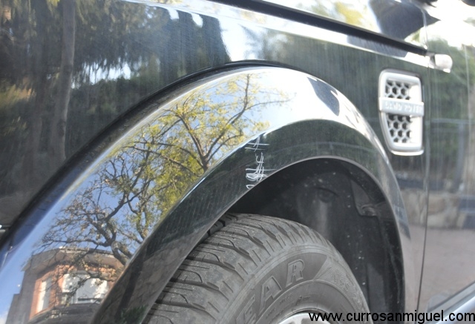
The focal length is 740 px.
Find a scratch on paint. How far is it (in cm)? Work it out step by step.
Position in the image: (259, 162)
Edge pixels: (253, 186), (259, 137)
Apparent size = sqrt((259 - 253)^2 + (186 - 137)^2) = 49 px
Real size: about 10.5 cm
Distance from the camera = focal length * real size / apparent size = 740 * 10.5 / 49 = 158.6 cm
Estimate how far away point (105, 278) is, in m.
1.379
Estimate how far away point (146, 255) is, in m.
1.413
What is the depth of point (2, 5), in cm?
132.4
